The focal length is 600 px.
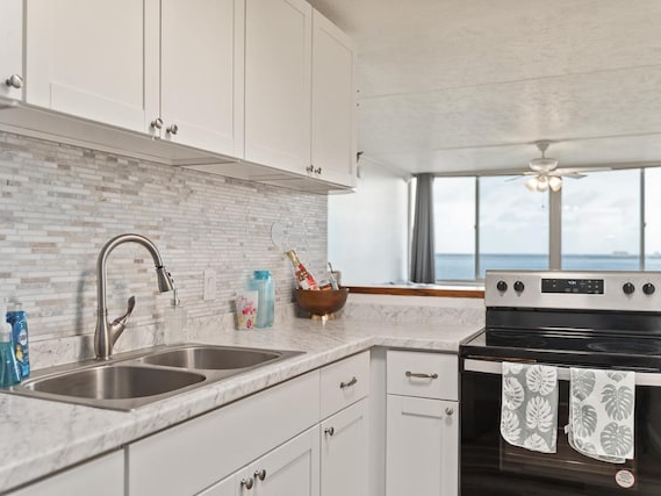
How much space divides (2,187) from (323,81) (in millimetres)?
1428

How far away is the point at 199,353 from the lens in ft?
6.48

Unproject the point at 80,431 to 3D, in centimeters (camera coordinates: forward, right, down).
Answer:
(105, -44, 32)

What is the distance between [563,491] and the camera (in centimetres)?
200

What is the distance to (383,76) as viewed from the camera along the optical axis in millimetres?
3771

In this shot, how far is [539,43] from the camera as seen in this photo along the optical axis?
312cm

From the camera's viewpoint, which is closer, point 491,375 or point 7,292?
point 7,292

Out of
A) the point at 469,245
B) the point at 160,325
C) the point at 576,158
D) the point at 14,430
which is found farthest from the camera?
the point at 469,245

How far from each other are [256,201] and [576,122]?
149 inches

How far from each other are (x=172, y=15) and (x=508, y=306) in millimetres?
1790

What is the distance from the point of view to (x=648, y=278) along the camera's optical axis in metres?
2.43

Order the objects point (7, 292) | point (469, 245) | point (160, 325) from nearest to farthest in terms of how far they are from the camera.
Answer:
point (7, 292) → point (160, 325) → point (469, 245)

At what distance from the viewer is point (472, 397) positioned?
2139mm

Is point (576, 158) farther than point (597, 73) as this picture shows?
Yes

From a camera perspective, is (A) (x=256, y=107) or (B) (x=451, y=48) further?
(B) (x=451, y=48)

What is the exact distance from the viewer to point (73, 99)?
136 centimetres

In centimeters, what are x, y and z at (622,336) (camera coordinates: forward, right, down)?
(243, 119, 36)

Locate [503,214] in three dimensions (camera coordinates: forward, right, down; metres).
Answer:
(9.04, 2.62, -0.51)

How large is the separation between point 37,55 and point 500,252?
809 cm

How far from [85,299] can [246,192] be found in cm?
96

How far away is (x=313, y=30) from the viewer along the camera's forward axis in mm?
2459

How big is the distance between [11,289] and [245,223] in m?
1.14

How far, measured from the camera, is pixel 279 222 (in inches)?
110
